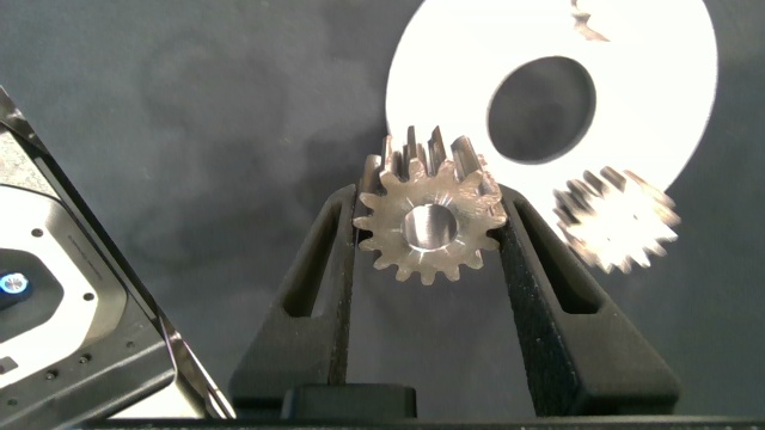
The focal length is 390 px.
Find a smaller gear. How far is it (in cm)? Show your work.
Position in the image: (617, 216)
Edge pixels: (593, 173), (645, 266)
Apparent span = √((645 − 593)² + (266 − 173)²) = 107 px
Real span ≈ 4.7 cm
Distance = focal length × real span / apparent span = 390 × 4.7 / 107 = 17.1 cm
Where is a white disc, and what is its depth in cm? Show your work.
Position in the image: (469, 42)
Edge pixels: (387, 115), (708, 115)
Apparent span = 708 − 387 = 321 px
Real span ≈ 14.2 cm
Distance = focal length × real span / apparent span = 390 × 14.2 / 321 = 17.3 cm
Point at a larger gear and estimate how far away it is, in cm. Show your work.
Position in the image: (428, 191)
Edge pixels: (360, 193), (506, 220)
Apparent span = √((506 − 360)² + (220 − 193)²) = 148 px
Real span ≈ 3.9 cm
Distance = focal length × real span / apparent span = 390 × 3.9 / 148 = 10.3 cm
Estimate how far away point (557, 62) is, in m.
0.17
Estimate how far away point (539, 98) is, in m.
0.18
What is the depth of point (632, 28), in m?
0.16
